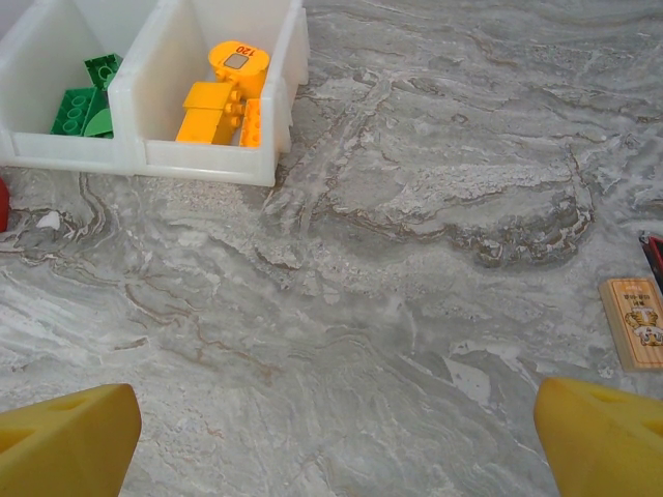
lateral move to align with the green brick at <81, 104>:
Left by 24 centimeters.
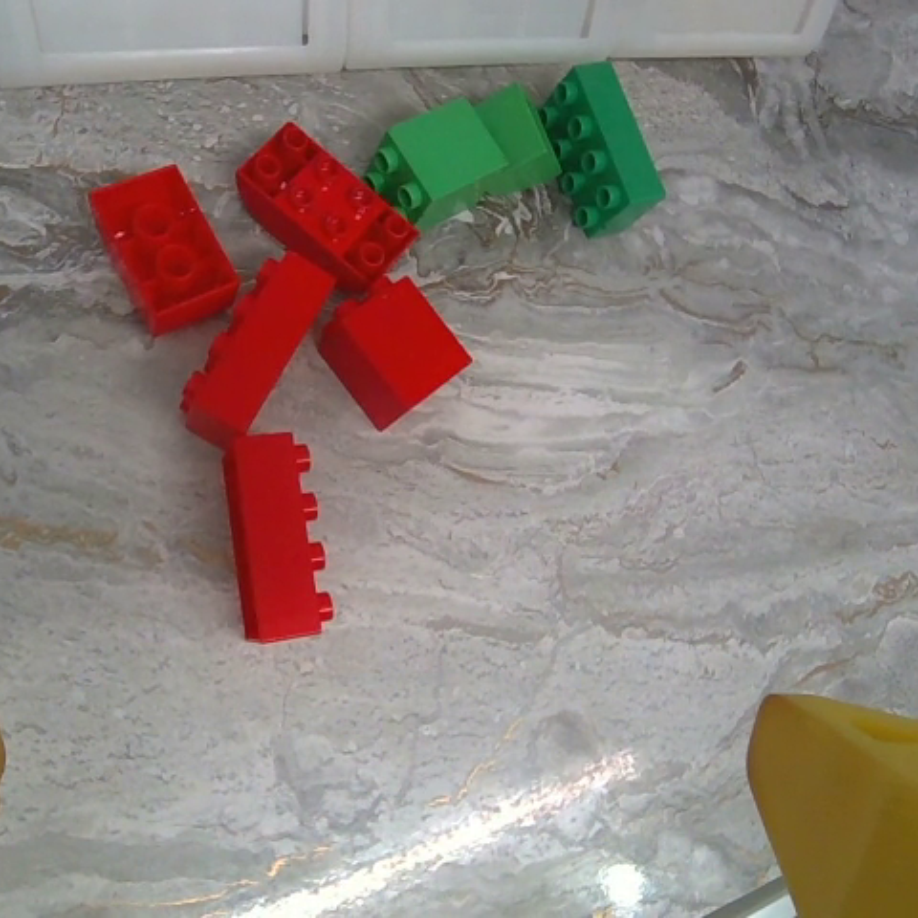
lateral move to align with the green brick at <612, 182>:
Right by 10 centimeters.
